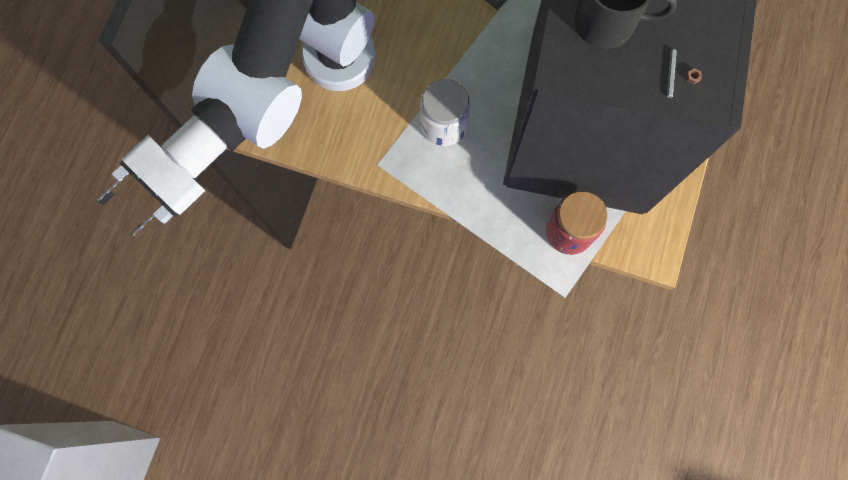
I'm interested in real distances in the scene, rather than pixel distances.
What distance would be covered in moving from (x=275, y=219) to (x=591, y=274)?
95.5 cm

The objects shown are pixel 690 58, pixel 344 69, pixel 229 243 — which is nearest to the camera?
pixel 690 58

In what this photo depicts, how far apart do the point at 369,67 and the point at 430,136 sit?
0.574 feet

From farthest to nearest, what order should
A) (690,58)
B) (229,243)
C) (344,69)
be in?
(229,243) → (344,69) → (690,58)

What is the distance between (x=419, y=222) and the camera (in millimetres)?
2267

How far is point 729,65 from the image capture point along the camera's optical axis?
3.045 ft

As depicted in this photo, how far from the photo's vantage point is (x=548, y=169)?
118.3 cm

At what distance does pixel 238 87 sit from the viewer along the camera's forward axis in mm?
990

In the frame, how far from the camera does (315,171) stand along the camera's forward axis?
132.9cm

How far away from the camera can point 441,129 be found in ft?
4.113

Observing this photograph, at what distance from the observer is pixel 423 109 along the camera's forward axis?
1.243 meters

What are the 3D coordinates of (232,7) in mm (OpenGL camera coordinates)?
(-344, 417, -1316)

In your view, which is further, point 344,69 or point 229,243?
point 229,243

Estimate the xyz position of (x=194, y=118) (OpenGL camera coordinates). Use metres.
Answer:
(-0.316, 0.167, -1.008)

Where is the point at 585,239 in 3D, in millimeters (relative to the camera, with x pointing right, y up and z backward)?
(261, 1, -1186)

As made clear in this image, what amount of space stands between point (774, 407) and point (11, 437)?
197.8 centimetres

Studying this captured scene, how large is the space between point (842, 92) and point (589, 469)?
1.447 m

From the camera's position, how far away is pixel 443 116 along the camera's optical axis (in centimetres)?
123.2

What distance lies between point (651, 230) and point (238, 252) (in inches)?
53.63

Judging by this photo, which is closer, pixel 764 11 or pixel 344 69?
pixel 344 69

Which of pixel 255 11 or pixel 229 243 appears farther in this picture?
pixel 229 243

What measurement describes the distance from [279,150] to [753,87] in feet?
5.581

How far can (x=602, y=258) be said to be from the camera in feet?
4.225
